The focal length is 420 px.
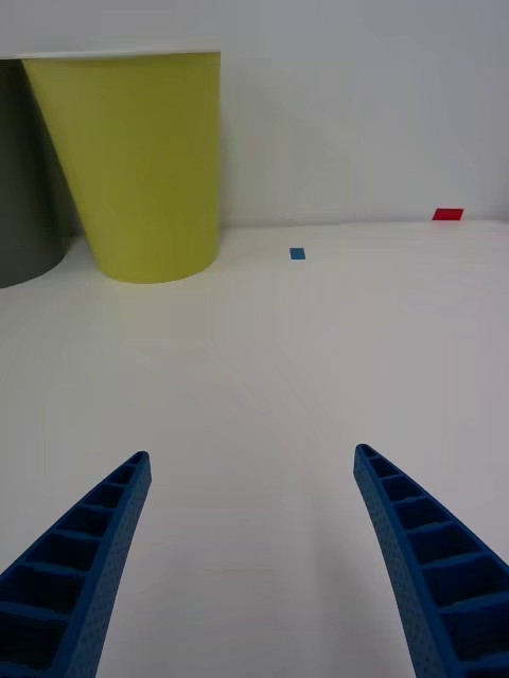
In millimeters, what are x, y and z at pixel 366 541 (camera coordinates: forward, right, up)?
(230, 65, -111)

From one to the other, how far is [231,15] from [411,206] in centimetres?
35.1

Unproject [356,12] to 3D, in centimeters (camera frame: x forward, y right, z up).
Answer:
(47.8, 12.4, 38.4)

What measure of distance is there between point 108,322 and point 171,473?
20.8cm

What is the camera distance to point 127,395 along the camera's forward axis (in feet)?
1.095

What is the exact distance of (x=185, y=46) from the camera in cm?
49.4

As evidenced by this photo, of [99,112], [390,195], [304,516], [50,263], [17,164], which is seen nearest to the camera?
[304,516]

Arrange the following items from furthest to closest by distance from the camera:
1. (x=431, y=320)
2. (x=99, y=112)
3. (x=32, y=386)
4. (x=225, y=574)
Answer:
(x=431, y=320) → (x=99, y=112) → (x=32, y=386) → (x=225, y=574)

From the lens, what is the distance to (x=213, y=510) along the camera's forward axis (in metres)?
0.249

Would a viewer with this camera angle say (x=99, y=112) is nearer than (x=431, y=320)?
Yes

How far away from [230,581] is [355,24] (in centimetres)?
58.3

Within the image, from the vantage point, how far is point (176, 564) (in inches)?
8.78

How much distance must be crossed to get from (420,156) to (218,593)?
1.955ft

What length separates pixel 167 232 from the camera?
462mm

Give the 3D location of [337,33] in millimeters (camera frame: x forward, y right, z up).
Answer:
(490, 104, 368)

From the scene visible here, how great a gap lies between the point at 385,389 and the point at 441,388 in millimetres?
45

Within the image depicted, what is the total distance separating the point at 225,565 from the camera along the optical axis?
0.728 ft

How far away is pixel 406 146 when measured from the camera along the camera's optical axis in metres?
0.572

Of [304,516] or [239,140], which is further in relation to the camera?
[239,140]

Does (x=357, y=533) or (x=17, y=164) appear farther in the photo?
(x=17, y=164)

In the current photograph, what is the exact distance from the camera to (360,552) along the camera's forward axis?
8.88 inches

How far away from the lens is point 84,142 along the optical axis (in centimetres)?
39.8

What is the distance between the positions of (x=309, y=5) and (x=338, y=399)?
0.457 m
